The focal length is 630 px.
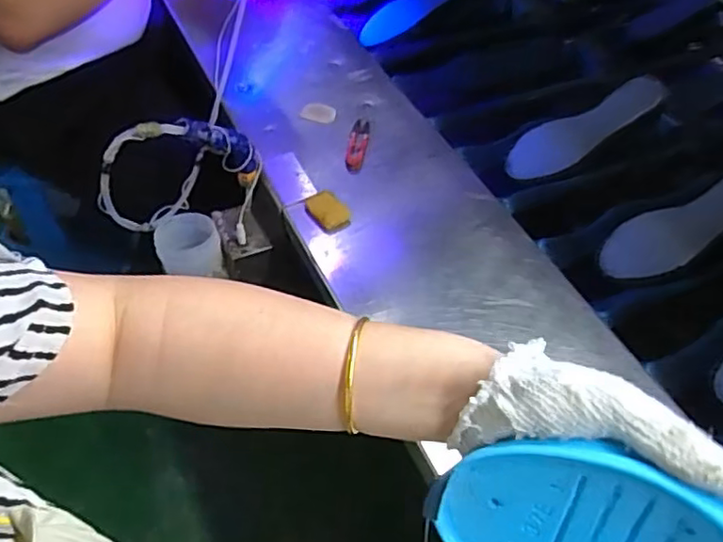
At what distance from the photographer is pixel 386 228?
731 mm

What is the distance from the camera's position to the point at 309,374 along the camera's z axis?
31.8cm

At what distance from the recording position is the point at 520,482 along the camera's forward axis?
0.297 meters

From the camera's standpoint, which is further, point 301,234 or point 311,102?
point 311,102

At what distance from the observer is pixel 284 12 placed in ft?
3.439

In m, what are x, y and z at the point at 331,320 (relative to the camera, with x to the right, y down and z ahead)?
(-0.015, 0.026, 0.335)

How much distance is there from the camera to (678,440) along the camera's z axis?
26.3 centimetres

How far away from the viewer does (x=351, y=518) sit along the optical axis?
4.041ft

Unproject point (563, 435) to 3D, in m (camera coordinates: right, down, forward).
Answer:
(0.092, 0.075, 0.285)

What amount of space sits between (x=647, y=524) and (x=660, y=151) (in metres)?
0.756

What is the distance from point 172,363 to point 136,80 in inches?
35.72

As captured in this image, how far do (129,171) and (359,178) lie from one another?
11.54 inches

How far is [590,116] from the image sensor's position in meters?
0.850

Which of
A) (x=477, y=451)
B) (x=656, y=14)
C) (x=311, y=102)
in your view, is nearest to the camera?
(x=477, y=451)

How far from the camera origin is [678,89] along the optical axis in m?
1.027

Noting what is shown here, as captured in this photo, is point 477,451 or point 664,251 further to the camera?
point 664,251

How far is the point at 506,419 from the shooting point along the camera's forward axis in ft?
0.964

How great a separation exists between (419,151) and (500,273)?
0.212 m

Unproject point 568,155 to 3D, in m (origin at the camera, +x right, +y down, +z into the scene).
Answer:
(0.282, -0.158, 0.846)

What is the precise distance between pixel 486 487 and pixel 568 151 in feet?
2.134

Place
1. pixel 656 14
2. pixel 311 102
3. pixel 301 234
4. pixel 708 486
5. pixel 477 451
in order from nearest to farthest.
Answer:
pixel 708 486
pixel 477 451
pixel 301 234
pixel 311 102
pixel 656 14

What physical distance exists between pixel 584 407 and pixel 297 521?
1079mm

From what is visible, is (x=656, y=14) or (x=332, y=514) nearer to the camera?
(x=656, y=14)
